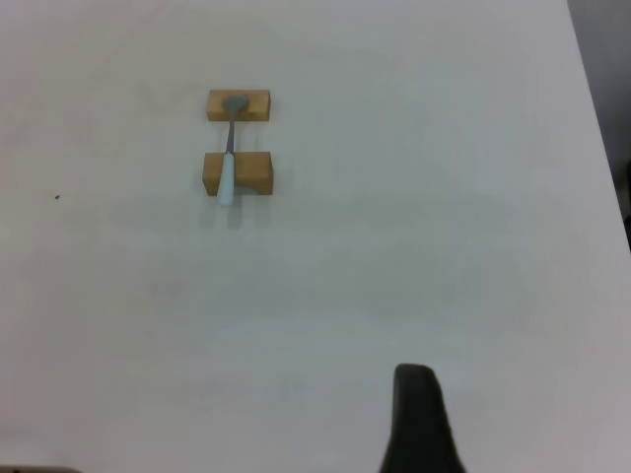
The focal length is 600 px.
Question: Report the depth value at the spot at <86, 52>. Measure in cm. Round it.
Answer: Looks like 66 centimeters.

Question: Could you estimate how far the blue spoon near <227, 182> is from the camera, in cm? Round it.
Answer: Approximately 54 centimeters.

Question: depth check: the spot at <616, 435> vs the spot at <121, 189>, which is farther
Answer: The spot at <121, 189> is more distant.

Question: Give me the range from the camera to the spot at <357, 273>. Measure in cm. Round it.
Answer: 53 centimeters or so.

Question: How far is the blue spoon near <227, 182> from the spot at <357, 273>, in cm? Round it.
Answer: roughly 14 centimeters

Question: please estimate depth for the spot at <187, 439>
Measure in cm. Round it.
Answer: Approximately 46 centimeters.

